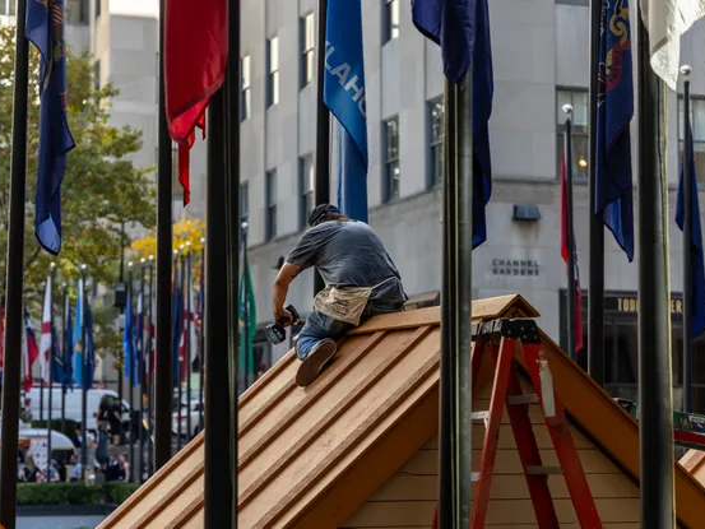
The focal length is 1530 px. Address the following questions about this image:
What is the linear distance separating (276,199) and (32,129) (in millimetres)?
9827

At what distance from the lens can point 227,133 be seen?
9.08 m

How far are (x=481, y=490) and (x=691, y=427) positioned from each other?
1701mm

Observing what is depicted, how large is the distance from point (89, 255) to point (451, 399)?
42196 mm

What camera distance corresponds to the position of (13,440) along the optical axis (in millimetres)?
15553

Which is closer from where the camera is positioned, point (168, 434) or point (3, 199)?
point (168, 434)

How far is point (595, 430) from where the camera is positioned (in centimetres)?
983

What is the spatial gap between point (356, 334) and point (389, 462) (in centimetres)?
226

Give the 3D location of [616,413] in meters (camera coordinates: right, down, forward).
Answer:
(1.71, 0.97, 9.90)

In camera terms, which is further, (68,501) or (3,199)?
(3,199)

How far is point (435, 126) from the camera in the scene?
39706 millimetres

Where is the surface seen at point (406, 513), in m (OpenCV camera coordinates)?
(0.34, 1.58, 9.72)

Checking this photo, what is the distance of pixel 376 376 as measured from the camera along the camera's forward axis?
1037 cm

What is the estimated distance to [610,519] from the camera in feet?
32.6

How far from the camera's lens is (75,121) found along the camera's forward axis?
1992 inches

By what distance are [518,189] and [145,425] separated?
56.6 ft

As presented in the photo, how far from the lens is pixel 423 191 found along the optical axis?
39.8m

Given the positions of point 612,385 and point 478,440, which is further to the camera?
point 612,385

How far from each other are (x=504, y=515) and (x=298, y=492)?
4.50ft

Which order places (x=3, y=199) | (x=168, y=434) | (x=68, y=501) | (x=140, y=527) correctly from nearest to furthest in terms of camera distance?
(x=140, y=527), (x=168, y=434), (x=68, y=501), (x=3, y=199)

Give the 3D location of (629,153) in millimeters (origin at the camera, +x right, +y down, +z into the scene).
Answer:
(2599, -1042, 14320)

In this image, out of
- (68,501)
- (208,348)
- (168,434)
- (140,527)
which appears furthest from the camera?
(68,501)

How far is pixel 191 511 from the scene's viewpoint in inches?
419
